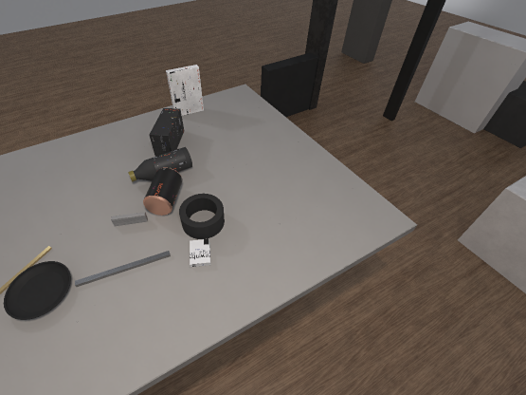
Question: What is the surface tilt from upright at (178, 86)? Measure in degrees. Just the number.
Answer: 0

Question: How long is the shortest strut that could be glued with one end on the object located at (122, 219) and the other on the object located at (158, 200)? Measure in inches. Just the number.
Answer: 0.4

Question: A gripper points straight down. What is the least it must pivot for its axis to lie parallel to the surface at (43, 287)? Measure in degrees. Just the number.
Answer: 90

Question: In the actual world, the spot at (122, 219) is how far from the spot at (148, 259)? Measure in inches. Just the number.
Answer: 5.3

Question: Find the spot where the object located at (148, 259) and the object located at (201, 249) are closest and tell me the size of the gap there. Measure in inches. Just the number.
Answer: 1.8

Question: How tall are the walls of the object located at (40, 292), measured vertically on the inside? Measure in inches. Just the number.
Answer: 0.5

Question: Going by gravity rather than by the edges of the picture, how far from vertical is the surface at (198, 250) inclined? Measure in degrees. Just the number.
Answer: 90

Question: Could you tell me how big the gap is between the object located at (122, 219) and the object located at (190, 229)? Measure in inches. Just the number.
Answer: 3.5

